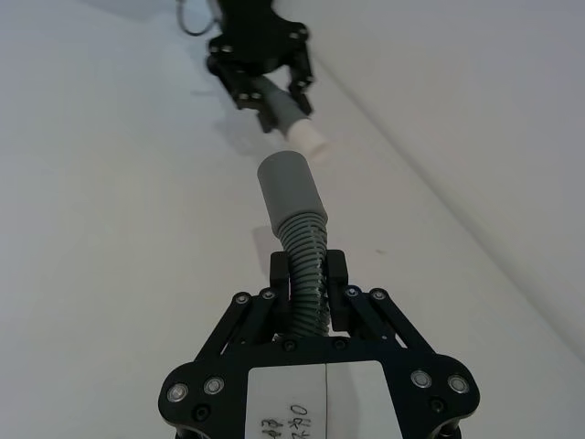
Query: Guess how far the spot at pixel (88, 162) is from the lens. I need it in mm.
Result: About 306 millimetres.
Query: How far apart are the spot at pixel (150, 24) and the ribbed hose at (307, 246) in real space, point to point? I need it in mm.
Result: About 494 millimetres.
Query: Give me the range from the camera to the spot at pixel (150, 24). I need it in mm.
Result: About 506 millimetres.
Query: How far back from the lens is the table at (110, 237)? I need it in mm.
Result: About 262 millimetres.
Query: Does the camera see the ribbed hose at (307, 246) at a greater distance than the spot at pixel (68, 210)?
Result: No.
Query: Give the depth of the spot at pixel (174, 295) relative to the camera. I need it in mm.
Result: About 245 millimetres.
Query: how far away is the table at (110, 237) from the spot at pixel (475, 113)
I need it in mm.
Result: About 421 millimetres.
